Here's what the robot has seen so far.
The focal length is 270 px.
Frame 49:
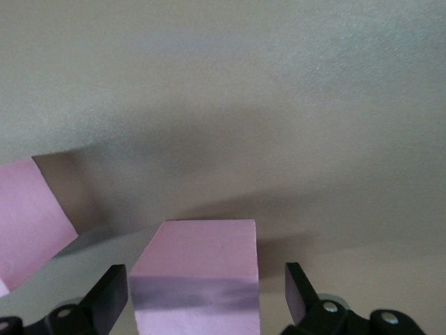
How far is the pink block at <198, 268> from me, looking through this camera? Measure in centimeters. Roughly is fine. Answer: Approximately 12 cm.
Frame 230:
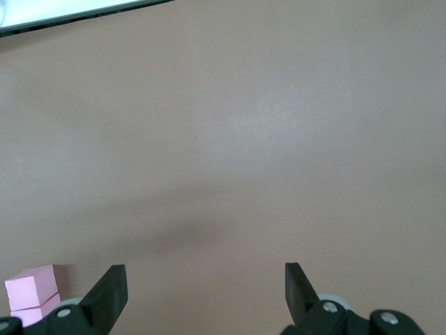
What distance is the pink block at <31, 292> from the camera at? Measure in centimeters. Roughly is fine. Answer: Approximately 52 cm.
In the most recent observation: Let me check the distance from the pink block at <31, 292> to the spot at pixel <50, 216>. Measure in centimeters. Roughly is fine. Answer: Approximately 15 cm.
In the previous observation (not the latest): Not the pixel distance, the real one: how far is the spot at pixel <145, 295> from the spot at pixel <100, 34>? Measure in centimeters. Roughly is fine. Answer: Approximately 14 cm.
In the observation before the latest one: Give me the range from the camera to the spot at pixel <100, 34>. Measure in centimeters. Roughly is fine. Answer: Approximately 15 cm.
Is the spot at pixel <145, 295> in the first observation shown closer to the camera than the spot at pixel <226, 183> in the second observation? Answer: Yes.
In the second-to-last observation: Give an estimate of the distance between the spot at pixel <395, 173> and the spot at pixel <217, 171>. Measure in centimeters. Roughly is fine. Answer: Approximately 11 cm.
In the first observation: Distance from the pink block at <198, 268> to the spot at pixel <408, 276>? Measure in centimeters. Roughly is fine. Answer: Approximately 15 cm.
